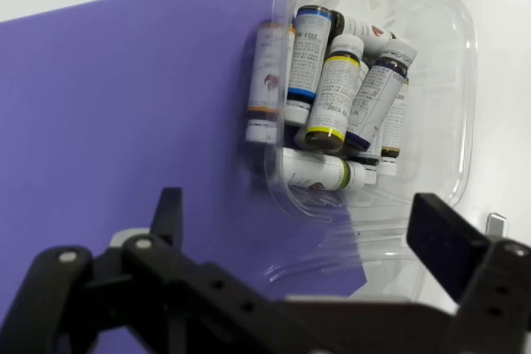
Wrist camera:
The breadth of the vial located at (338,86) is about 2.4cm.
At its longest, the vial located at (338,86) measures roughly 8.1cm.
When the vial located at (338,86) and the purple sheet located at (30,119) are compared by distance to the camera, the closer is the purple sheet.
